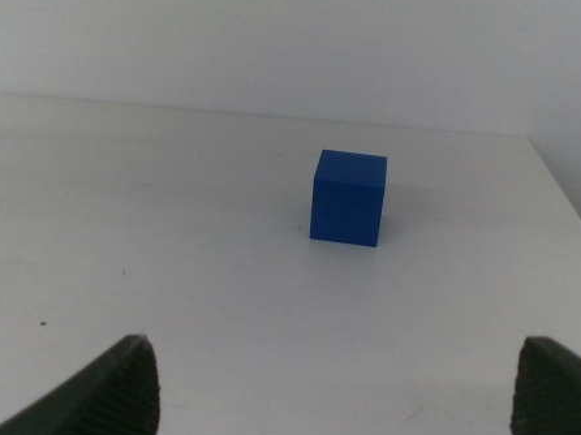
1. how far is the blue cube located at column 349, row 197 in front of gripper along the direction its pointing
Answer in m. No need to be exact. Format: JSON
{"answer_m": 0.30}
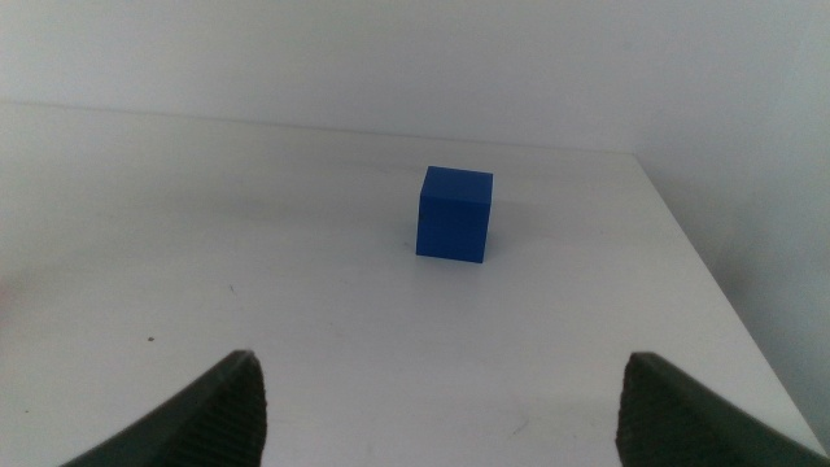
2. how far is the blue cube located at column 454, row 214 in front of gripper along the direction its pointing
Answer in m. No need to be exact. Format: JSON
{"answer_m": 0.30}
